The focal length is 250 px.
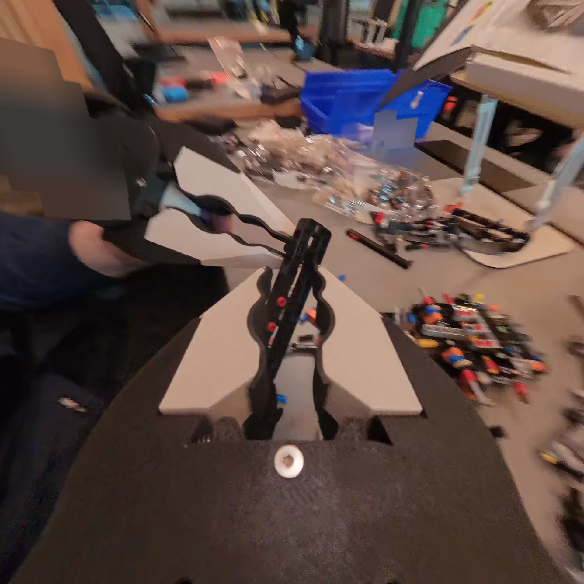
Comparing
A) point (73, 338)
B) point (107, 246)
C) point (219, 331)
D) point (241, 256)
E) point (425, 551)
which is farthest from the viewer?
point (73, 338)

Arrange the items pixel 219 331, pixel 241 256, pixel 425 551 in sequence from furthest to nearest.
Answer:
pixel 241 256, pixel 219 331, pixel 425 551

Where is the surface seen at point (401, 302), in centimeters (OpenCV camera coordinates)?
(12.6, 1.2, 28.3)

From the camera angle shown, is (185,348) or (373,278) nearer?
(185,348)

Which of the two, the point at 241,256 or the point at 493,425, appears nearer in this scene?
the point at 241,256

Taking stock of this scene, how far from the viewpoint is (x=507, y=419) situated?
206mm

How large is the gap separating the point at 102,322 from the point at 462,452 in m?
0.395

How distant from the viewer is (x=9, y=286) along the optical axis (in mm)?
254

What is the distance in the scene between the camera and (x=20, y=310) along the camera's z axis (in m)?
0.287

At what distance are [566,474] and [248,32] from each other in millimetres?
2116

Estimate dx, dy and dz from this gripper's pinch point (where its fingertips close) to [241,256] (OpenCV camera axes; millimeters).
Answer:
(-32, -7, 1)

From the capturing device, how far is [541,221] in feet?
1.095

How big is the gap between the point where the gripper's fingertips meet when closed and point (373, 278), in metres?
0.184

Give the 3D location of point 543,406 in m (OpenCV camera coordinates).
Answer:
(0.219, 0.100, 0.213)

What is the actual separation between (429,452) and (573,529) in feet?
0.708

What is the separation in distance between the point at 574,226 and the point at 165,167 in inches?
22.82

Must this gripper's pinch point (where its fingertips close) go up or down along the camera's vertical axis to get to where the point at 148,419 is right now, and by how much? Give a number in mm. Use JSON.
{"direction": "down", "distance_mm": 46}

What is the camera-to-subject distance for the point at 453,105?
6.761ft

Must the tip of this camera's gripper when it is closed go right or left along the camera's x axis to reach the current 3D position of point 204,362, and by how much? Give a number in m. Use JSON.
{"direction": "left", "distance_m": 0.027}

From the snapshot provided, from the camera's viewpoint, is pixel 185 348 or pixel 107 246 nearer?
pixel 185 348

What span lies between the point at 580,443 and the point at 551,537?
6.9 cm

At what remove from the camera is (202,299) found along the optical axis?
0.252 m

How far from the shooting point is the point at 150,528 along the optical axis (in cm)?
4.1

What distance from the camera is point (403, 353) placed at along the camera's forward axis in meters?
0.079

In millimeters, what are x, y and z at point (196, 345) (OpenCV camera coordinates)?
(-31, 18, 81)

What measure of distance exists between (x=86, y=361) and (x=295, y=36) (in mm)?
4819

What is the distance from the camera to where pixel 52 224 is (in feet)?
0.818
